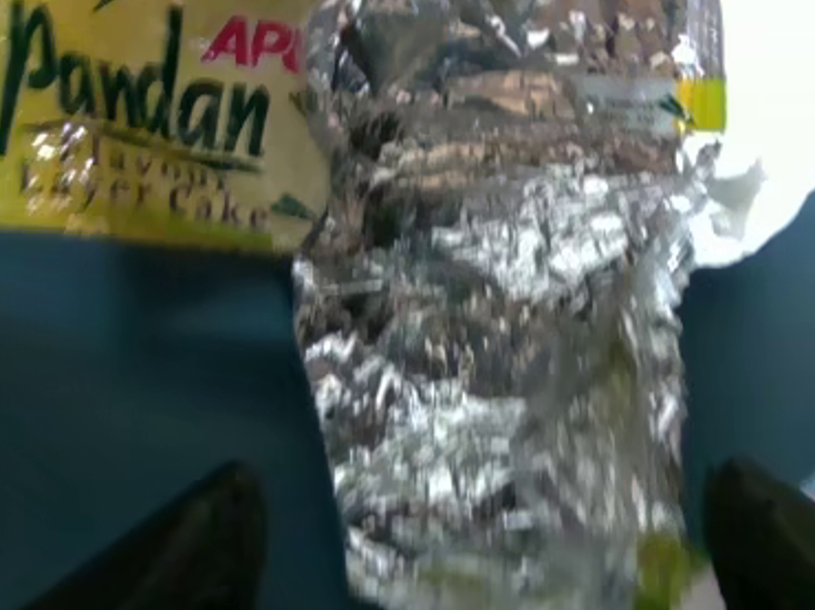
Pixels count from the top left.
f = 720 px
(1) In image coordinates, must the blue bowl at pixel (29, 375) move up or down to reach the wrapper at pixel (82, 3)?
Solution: Up
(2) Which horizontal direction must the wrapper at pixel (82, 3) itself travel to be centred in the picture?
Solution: Right
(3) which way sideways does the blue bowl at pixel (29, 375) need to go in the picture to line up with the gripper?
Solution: Right
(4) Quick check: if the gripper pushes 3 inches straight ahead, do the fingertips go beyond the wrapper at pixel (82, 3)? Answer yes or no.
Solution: Yes
